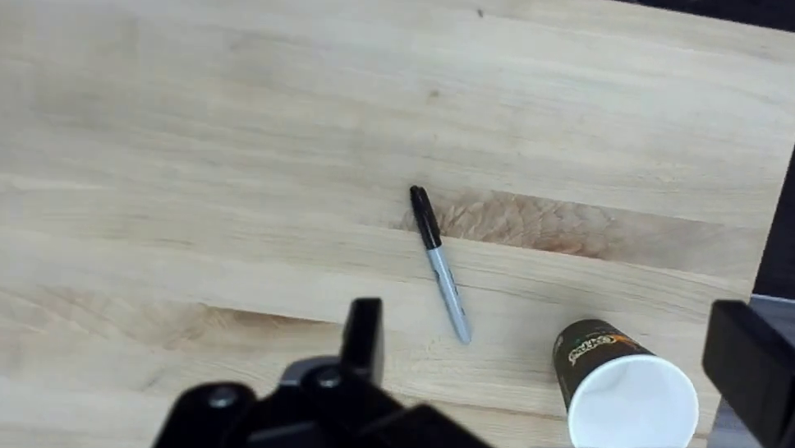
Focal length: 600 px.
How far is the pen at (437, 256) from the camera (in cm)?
49.1
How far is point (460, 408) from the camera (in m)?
0.515
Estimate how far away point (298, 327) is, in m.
0.492
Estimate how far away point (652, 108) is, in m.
0.461
